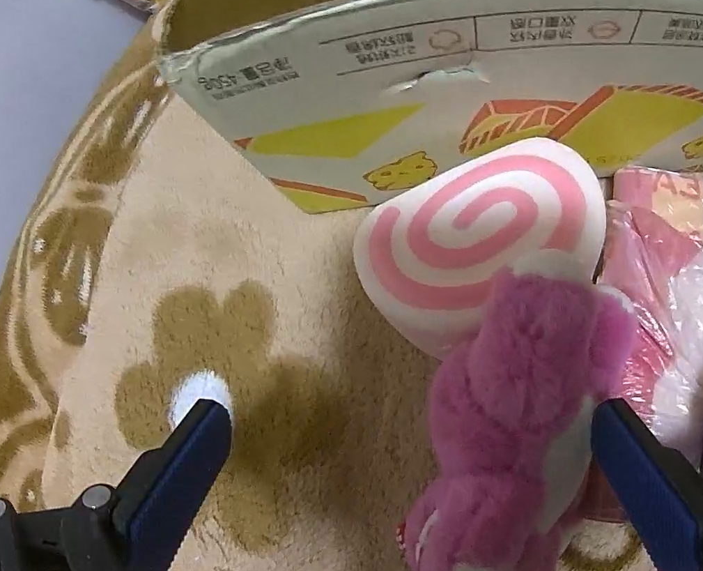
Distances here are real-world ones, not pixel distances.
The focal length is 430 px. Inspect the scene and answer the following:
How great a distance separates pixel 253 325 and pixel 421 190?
9.7 centimetres

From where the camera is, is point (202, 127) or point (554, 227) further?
point (202, 127)

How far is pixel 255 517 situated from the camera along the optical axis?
15.7 centimetres

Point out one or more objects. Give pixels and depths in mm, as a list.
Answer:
- cardboard box (529, 27): 79 mm
- pink plastic-wrapped pack (669, 313): 116 mm
- pink plush bear (515, 438): 90 mm
- pink-and-white swirl cushion (481, 236): 116 mm

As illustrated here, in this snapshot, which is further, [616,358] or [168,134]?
[168,134]

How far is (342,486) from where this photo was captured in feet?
0.504

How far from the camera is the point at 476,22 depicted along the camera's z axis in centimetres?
8.0

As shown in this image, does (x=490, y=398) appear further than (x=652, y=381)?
No

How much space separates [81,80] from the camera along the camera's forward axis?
34.76 inches

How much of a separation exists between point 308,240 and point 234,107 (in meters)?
0.086

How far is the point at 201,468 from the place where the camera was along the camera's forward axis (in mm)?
93

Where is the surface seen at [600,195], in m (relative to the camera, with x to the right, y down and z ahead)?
(0.073, -0.027, 0.109)

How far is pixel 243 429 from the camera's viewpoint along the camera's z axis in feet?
0.560

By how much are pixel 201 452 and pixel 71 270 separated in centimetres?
22.7

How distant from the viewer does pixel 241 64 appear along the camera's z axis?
0.092 metres

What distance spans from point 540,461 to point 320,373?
0.098m

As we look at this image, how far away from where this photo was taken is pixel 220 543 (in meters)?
0.157

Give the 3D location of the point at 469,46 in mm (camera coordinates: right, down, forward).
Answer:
(26, -57, 88)
